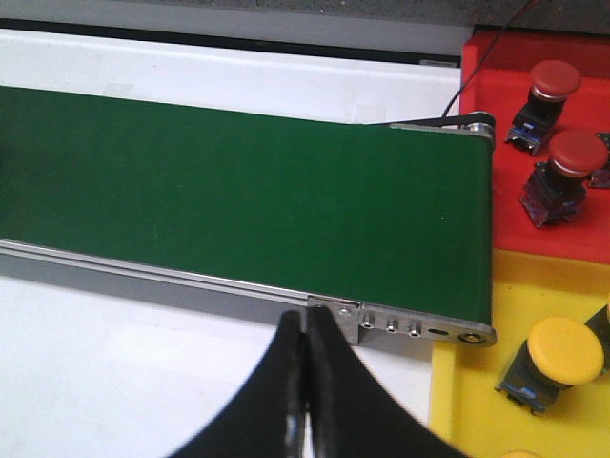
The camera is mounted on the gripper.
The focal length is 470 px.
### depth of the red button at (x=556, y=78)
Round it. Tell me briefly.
Looks like 0.37m.

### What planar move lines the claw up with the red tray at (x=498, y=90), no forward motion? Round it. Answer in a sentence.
You'd go 0.19m right and 0.02m up.

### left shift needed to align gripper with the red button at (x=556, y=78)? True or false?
False

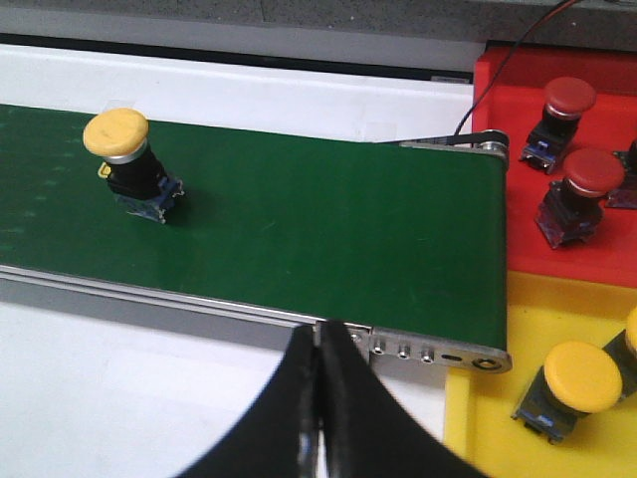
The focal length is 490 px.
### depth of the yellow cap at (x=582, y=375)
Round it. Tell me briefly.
Looks like 0.26m.

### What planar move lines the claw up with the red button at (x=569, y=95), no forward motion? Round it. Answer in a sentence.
You'd go 0.19m right and 0.03m up.

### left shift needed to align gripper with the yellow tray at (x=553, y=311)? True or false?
False

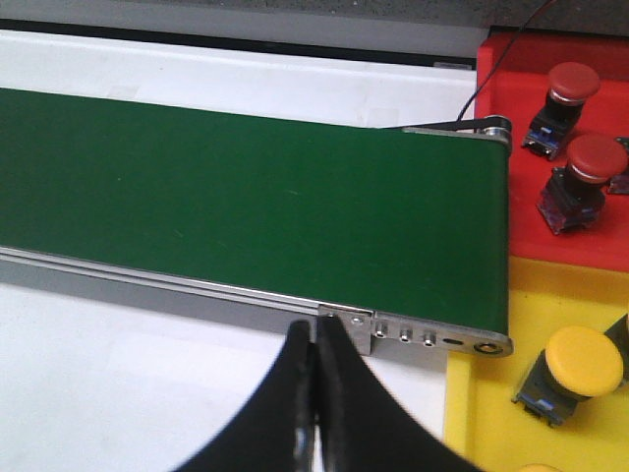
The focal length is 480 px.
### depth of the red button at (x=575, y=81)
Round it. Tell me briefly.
Looks like 0.37m.

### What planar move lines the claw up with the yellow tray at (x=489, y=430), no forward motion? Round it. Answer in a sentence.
You'd go 0.11m right and 0.16m down.

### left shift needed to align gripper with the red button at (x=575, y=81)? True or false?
False

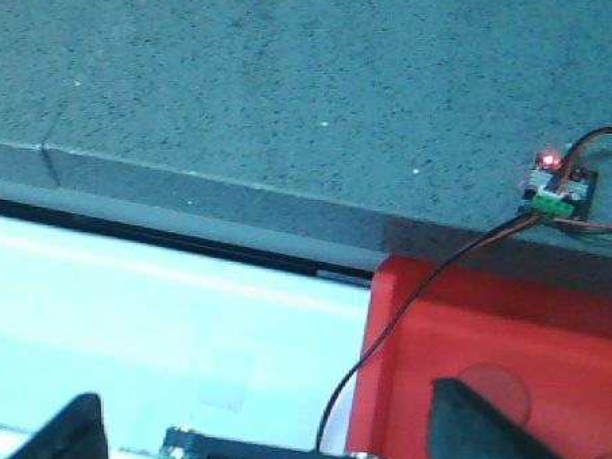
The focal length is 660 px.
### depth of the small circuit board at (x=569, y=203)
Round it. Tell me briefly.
Looks like 0.36m.

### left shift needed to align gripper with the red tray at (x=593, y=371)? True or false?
False

